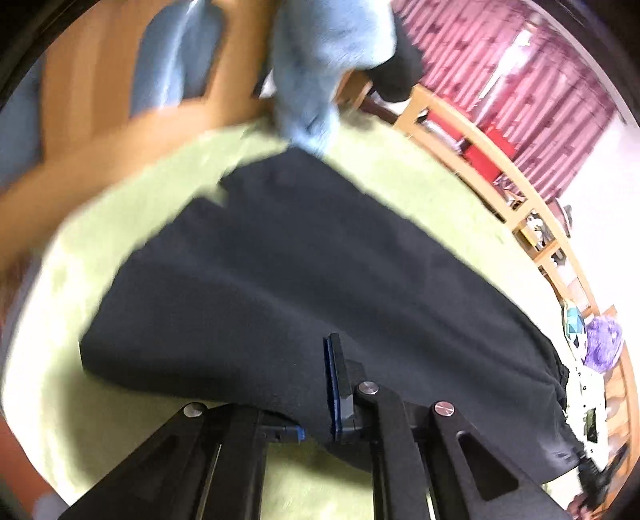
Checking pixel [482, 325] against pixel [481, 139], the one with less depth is pixel [482, 325].
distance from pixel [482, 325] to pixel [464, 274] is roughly 11.2cm
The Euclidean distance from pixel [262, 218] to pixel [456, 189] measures 81.4cm.
